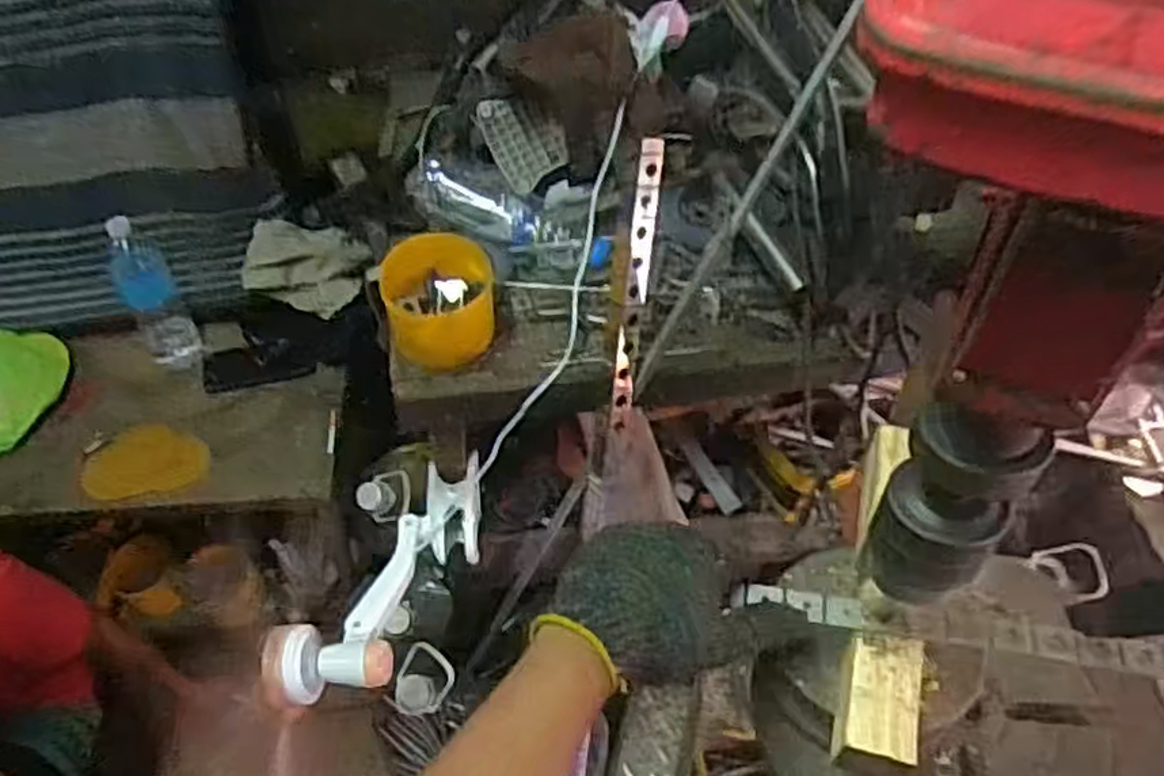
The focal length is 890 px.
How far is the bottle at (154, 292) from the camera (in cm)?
132.8
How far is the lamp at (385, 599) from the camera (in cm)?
100.1
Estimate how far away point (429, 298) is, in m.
0.878
